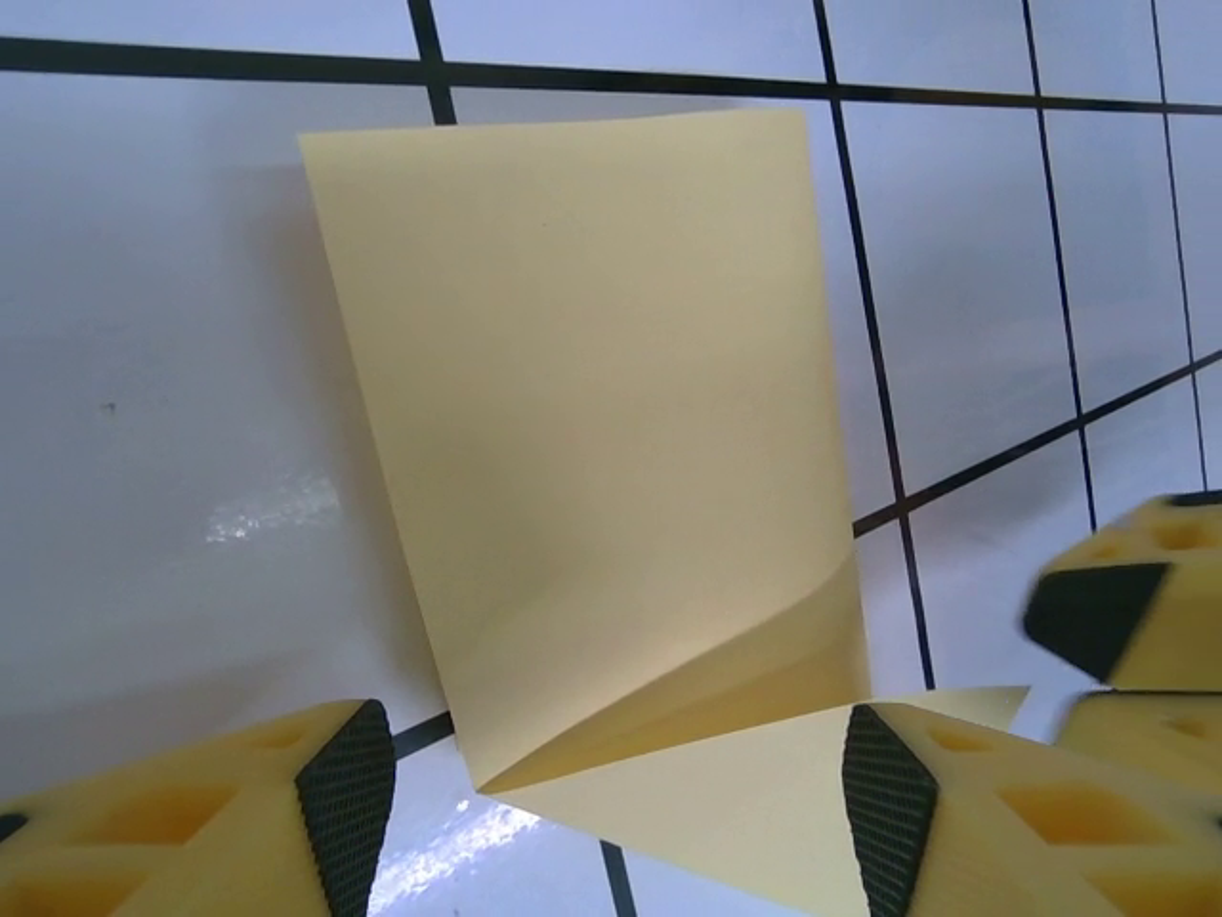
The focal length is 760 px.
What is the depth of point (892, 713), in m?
0.085
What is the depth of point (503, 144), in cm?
12.0
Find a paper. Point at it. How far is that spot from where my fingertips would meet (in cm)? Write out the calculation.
Where the fingertips would meet: at (618, 738), depth ~ 9.4 cm
Paper: at (583, 306), depth ~ 12.8 cm
Ahead = object depth - fingertip depth = 12.8 - 9.4 = 3.4 cm
Right of the fingertips ~ -0.6 cm
Down from the fingertips ~ -6.1 cm
Straight-line distance = sqrt(ahead**2 + right**2 + down**2) = sqrt(3.4**2 + (-0.6)**2 + (-6.1)**2) = 7.0 cm
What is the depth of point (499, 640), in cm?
12.1
